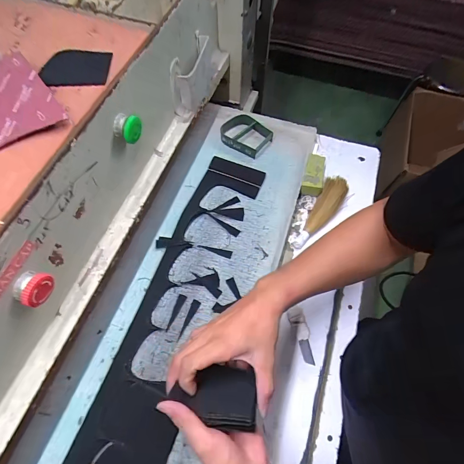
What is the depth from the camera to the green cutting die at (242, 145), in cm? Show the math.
Edge pixels: (225, 122), (263, 149)
True span across the line of sight ≈ 10.6 cm
Apparent span = √((263 - 225)² + (149 - 122)²) = 47 px
Focal length ≈ 310 px
Depth = focal length × true span / apparent span = 310 × 10.6 / 47 = 69.9 cm
